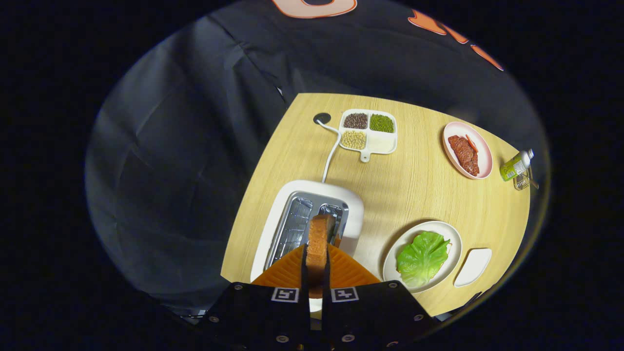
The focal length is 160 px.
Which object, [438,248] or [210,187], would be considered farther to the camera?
[210,187]

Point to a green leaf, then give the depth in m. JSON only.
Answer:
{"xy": [422, 257], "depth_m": 0.243}

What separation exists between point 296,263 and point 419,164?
0.39 m

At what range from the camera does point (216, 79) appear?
0.45 m

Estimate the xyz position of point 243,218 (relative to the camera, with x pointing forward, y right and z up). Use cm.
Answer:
(41.3, -20.6, -12.0)

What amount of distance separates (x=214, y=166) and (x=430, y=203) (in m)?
0.80

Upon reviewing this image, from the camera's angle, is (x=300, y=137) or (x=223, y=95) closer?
(x=300, y=137)

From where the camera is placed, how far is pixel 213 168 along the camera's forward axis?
0.61 metres

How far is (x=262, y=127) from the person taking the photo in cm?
79.1

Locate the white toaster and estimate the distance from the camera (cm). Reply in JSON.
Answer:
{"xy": [351, 200], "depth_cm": 19.0}

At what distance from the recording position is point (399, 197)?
1.095 feet

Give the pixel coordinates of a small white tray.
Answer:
[473, 266]

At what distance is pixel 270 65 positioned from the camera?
53.3cm

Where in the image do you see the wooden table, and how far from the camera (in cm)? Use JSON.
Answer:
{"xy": [414, 180], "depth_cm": 33.7}

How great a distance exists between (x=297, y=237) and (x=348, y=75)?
693 millimetres

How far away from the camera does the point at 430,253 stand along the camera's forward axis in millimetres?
241

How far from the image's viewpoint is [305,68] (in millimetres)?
578

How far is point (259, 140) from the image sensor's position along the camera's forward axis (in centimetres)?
81.0

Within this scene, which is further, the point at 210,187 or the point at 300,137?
the point at 210,187

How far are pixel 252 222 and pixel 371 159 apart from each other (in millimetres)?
368

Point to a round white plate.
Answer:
[450,234]

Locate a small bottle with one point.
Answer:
[516,165]

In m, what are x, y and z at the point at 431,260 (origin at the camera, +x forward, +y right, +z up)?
(0.234, 0.247, -0.192)
